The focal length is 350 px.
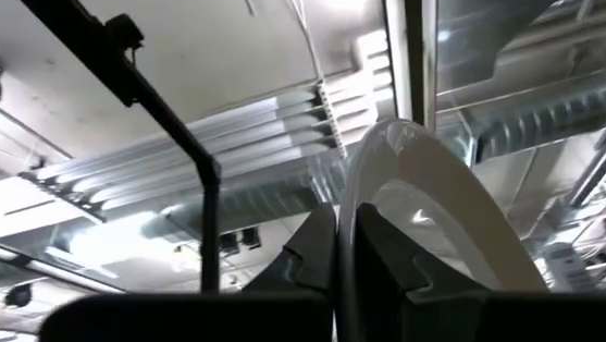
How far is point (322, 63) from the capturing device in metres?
1.510

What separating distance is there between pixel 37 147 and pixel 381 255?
214.9cm

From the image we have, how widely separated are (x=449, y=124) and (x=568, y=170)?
110.5cm

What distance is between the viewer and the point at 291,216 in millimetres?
1857

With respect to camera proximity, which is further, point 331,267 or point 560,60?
point 560,60

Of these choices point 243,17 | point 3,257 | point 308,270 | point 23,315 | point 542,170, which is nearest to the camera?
point 308,270

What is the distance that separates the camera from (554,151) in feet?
6.896

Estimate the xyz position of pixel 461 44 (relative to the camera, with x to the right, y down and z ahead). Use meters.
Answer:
(0.619, -0.494, 1.345)

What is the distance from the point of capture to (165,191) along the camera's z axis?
71.06 inches

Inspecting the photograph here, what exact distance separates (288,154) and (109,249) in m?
1.230

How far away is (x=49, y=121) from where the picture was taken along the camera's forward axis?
65.73 inches

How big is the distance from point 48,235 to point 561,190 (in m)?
3.219

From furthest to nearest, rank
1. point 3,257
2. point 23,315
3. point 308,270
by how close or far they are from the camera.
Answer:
point 23,315 > point 3,257 > point 308,270

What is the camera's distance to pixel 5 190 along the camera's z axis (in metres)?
1.613

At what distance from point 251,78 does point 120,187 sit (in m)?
0.843

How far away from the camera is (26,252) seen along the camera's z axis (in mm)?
1841

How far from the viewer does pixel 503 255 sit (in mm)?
181

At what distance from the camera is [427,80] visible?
131.5 centimetres

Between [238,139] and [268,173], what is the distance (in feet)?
0.795

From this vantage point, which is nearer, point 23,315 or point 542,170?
point 542,170

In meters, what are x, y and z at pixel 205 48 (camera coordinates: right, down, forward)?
(-0.396, -0.497, 1.429)

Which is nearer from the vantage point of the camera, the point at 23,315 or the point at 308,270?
the point at 308,270

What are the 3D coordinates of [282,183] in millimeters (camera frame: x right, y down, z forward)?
(-100, 60, 1747)
